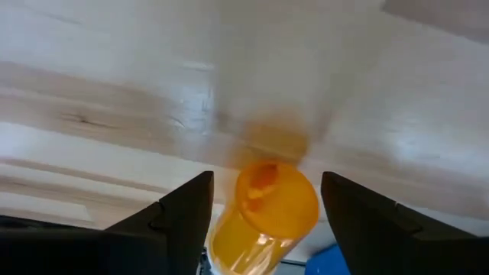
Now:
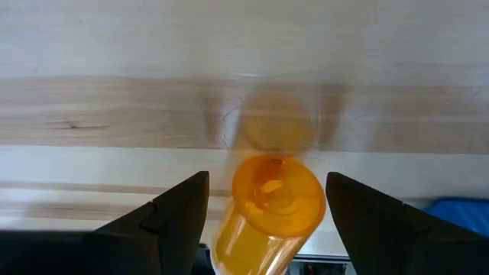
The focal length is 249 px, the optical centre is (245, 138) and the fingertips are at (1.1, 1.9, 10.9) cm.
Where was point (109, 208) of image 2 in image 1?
[95, 195]
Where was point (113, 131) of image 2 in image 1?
[120, 132]
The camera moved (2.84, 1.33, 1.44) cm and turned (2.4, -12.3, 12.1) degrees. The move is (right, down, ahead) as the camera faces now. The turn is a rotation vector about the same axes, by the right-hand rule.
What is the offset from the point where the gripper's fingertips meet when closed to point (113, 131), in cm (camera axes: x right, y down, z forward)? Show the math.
Match in image 1: (120, 132)
Lens distortion: small
Without the rotation = (120, 132) rotated by (-2.4, 12.3, -12.1) degrees = (183, 161)
Shift in x = 183 − 113 = 70 px
Pixels from centre = 183 − 245 = -62 px
Depth = (focal length × move right − pixels from centre × move ahead) ÷ shift = (249 × 2.84 − (-62) × 1.44) ÷ 70 = (707.16 − (-89.28)) ÷ 70 = 796.44 ÷ 70 = 11.4 cm
Right of the camera = (x − centre x) × depth ÷ focal length = (113 − 245) × 11.4 ÷ 249 = -6.0 cm
Down from the camera = (y − centre y) × depth ÷ focal length = (131 − 138) × 11.4 ÷ 249 = -0.3 cm
Offset = (right, down, depth) − fingertips = (-6.0, -0.3, 11.4) − (1.1, 1.9, 10.9) = (-7.1, -2.2, 0.5) cm
Between the fingers? no
